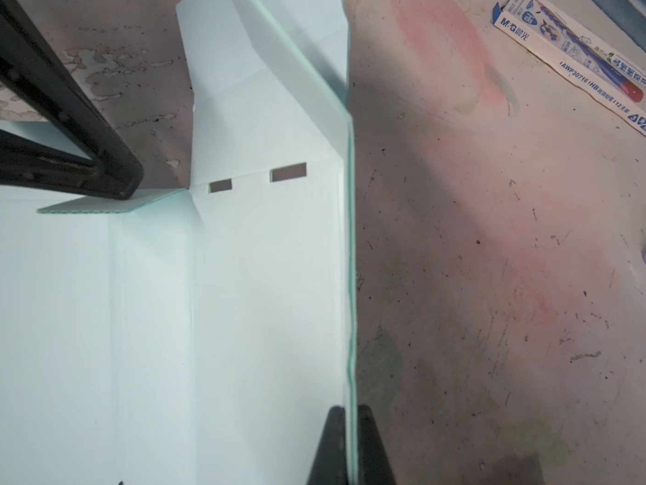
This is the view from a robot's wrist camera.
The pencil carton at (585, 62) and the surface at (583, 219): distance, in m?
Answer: About 0.148 metres.
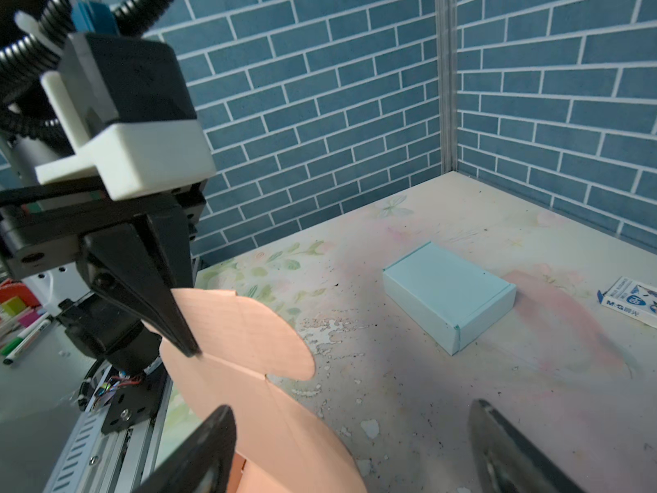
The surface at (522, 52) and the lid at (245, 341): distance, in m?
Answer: About 0.671 metres.
